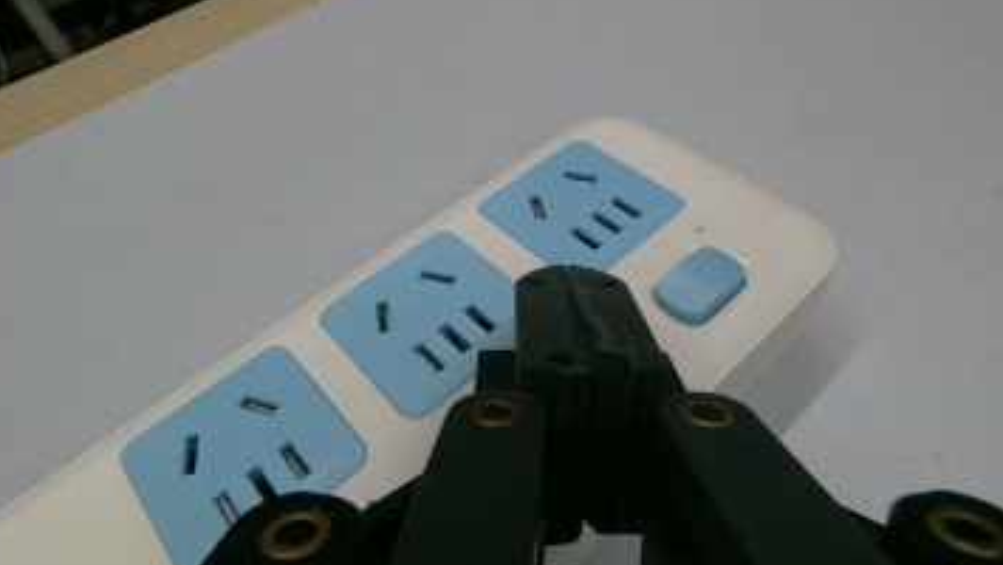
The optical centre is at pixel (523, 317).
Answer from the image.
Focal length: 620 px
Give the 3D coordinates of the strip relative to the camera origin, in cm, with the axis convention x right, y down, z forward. (5.2, -1.6, 12.6)
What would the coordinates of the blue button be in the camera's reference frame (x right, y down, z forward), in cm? (3.4, -0.6, 11.9)
